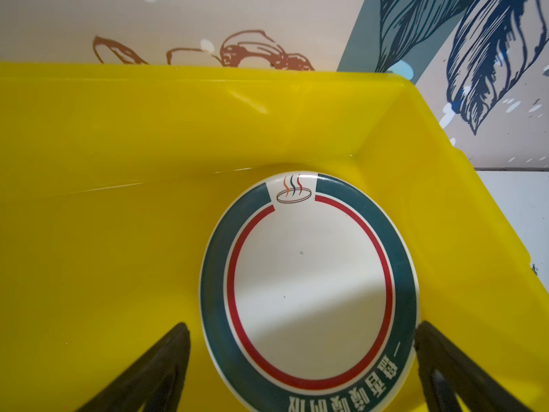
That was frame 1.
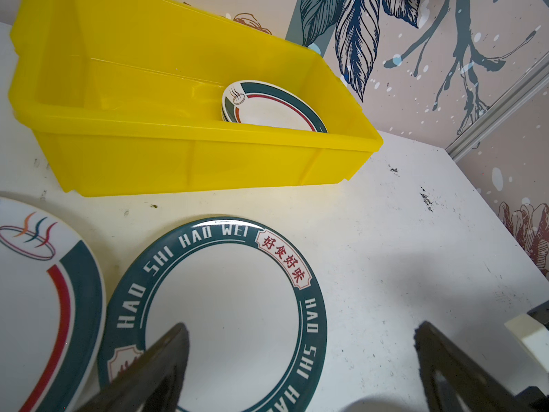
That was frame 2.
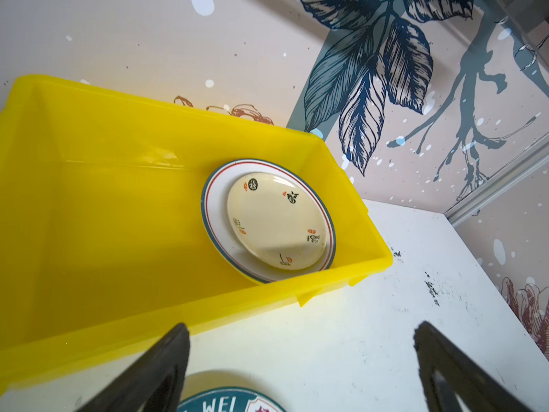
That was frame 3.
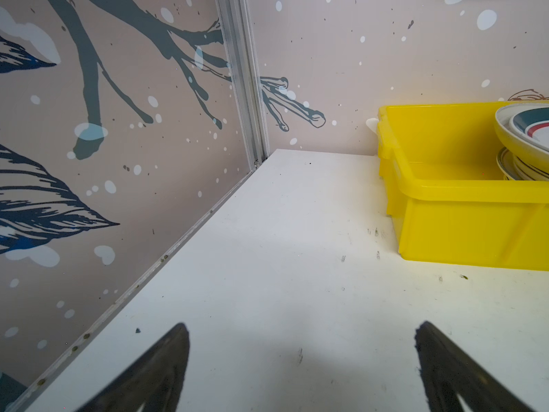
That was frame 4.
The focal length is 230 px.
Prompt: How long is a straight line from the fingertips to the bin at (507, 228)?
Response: approx. 220 millimetres

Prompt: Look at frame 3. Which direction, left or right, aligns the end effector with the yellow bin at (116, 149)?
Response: left

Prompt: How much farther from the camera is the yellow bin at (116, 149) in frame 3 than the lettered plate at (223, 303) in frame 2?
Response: 73 millimetres

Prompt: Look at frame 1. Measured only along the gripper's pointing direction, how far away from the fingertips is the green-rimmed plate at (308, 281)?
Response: approx. 76 millimetres

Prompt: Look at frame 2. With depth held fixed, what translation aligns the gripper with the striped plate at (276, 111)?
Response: 38 millimetres left; 38 millimetres up

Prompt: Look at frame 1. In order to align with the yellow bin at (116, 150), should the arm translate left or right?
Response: left

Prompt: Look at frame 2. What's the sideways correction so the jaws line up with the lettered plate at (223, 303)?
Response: 70 millimetres left

